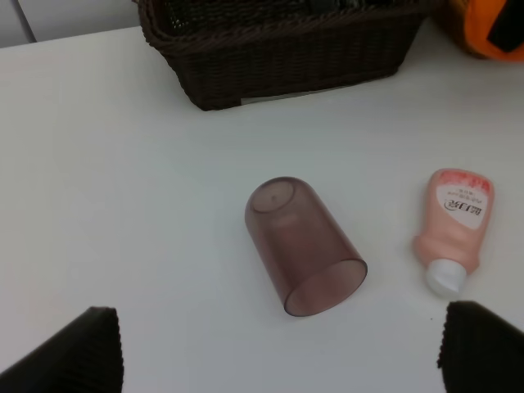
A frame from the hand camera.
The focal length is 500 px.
Question: From the camera's view, would pushing the pink bottle at (452, 230) on its left side make it slide toward the cup?
Answer: no

Question: Suppose I rotate this shot 90° clockwise to make it portrait. Will the cup sit lower or higher in the frame than the pink bottle at (452, 230)?
Answer: higher

